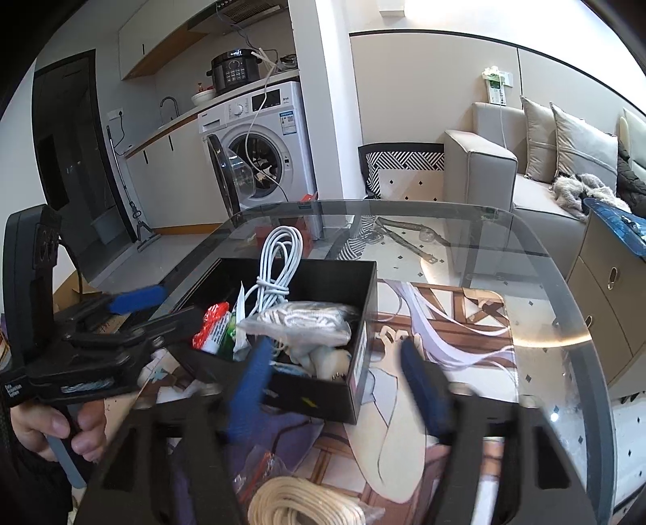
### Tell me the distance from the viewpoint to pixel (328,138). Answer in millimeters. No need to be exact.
Measured from the camera, pixel (328,138) is 972 mm away.

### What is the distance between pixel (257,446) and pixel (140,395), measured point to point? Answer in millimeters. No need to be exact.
Measured in 3D, the distance from pixel (257,446) to pixel (140,395) is 170 mm.

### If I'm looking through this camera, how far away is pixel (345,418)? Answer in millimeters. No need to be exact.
The estimated depth of pixel (345,418) from the camera is 165 mm.

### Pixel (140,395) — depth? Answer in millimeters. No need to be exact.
Seen from the camera, pixel (140,395) lies at a depth of 199 mm.

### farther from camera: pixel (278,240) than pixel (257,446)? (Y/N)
Y.

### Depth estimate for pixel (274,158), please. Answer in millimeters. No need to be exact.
The estimated depth of pixel (274,158) from the camera is 1065 mm.

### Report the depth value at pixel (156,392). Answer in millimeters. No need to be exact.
The scene depth at pixel (156,392) is 204 mm.

